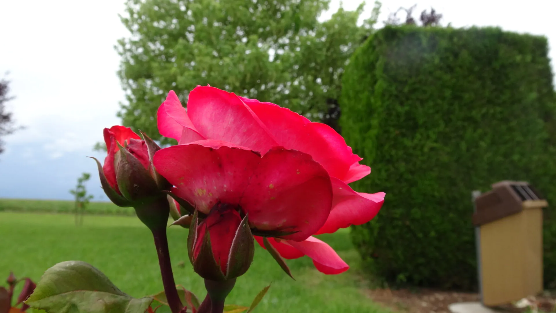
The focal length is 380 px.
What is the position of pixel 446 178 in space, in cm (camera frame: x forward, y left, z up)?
(447, -195, -25)

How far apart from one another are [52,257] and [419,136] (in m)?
5.67

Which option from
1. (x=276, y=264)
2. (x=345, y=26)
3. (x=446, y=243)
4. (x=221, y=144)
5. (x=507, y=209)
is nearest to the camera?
(x=221, y=144)

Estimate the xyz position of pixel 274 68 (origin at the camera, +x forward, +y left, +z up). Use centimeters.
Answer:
(853, 7, 195)

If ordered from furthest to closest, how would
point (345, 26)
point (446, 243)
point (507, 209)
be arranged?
point (345, 26)
point (446, 243)
point (507, 209)

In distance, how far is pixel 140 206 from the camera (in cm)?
38

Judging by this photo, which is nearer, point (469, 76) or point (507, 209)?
point (507, 209)

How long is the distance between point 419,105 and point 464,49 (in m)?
0.93

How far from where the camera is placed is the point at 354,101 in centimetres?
512

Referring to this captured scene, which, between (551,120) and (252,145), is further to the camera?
(551,120)

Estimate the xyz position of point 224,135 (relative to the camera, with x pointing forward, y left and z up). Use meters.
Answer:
(0.32, 0.04, 0.02)

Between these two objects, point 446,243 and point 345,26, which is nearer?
point 446,243

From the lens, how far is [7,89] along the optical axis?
17.0 m

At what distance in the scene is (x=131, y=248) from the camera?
6973 millimetres

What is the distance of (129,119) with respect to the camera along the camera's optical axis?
30.8ft

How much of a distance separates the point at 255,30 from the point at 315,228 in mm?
10551

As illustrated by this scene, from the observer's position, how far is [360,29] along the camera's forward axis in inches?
419

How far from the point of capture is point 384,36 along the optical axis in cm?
466

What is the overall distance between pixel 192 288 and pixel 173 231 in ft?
19.9

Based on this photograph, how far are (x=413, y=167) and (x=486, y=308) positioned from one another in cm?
163

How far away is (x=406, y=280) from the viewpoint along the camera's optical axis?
15.5ft

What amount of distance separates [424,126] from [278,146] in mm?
4560

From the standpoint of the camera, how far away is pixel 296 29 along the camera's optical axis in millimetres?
10555
